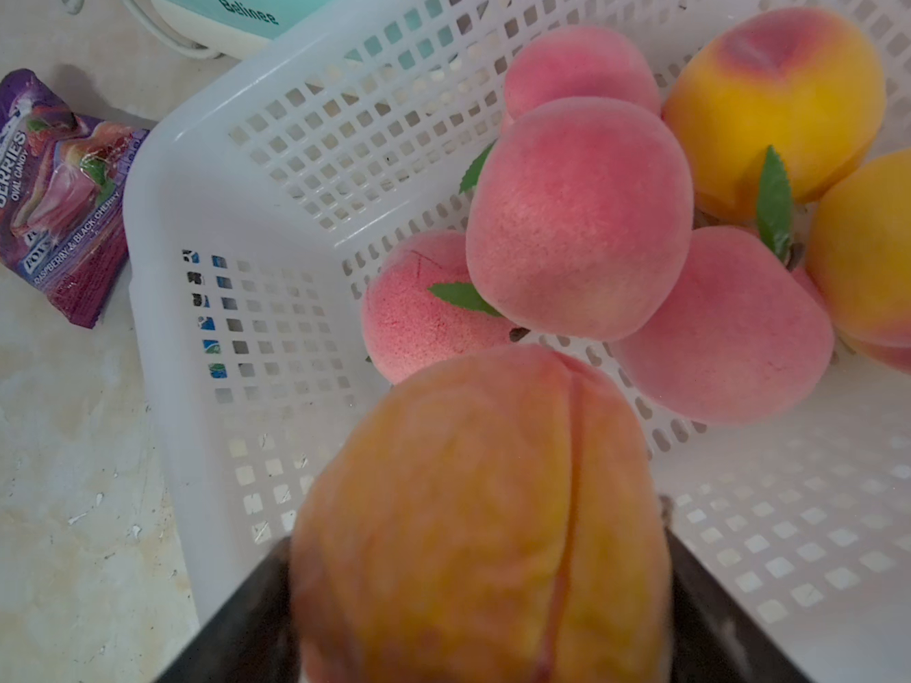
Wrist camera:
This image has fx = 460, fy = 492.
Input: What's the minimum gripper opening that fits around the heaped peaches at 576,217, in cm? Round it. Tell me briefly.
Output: The heaped peaches at 576,217 has a width of 7 centimetres.
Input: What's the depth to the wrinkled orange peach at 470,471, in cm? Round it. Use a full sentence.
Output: Looking through the camera, the wrinkled orange peach at 470,471 is about 7 centimetres away.
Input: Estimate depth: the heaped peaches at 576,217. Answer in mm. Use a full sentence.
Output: The heaped peaches at 576,217 is at a depth of 134 millimetres.
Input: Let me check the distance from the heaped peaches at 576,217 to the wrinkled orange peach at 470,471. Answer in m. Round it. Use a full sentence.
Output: As the crow flies, the heaped peaches at 576,217 to the wrinkled orange peach at 470,471 is 0.08 metres.
